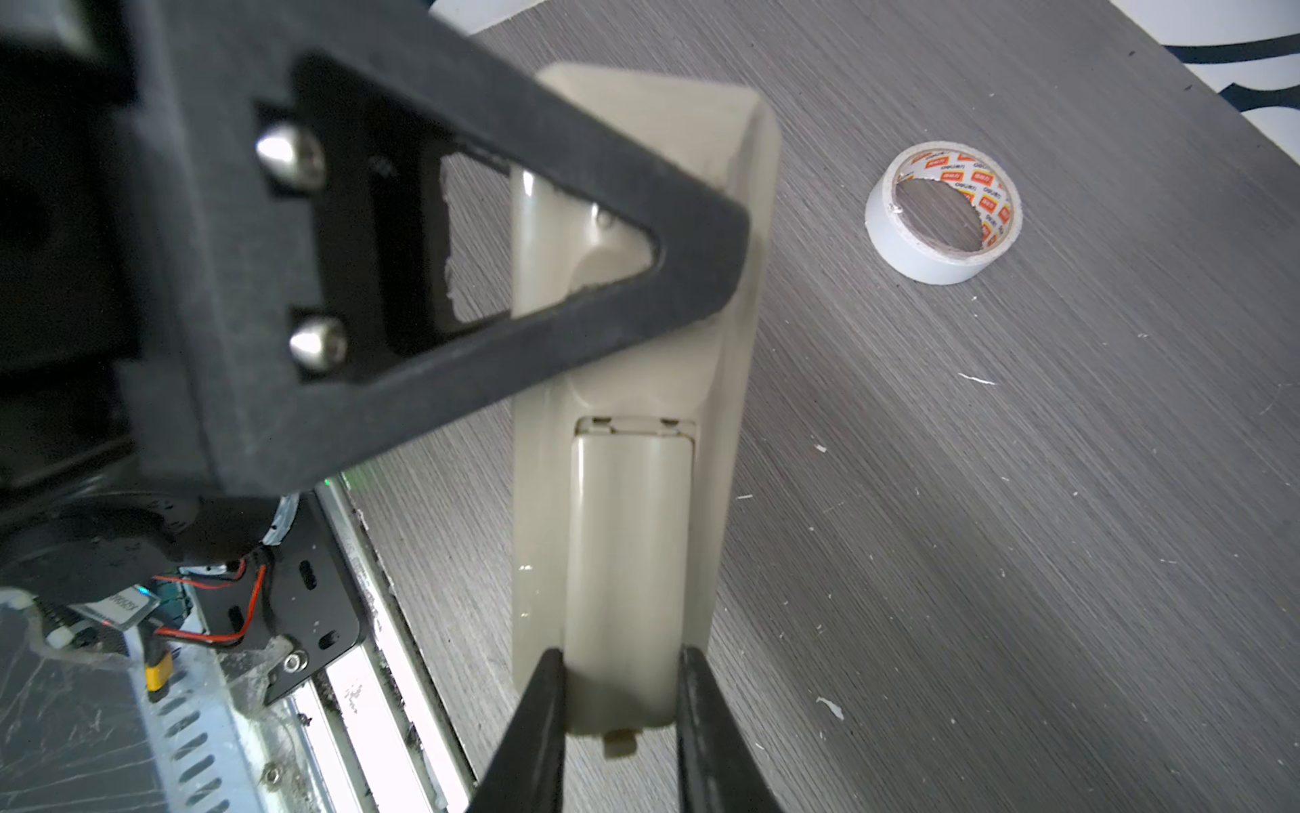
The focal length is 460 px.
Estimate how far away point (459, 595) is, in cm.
26.2
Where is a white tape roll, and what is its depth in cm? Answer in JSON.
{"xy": [945, 162], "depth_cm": 32.5}
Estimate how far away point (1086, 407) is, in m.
0.296
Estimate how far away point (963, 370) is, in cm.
30.1
